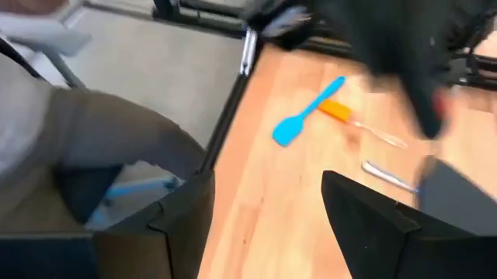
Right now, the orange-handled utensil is 41.6 cm from the gripper tips.
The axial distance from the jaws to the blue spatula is 34.9 cm.
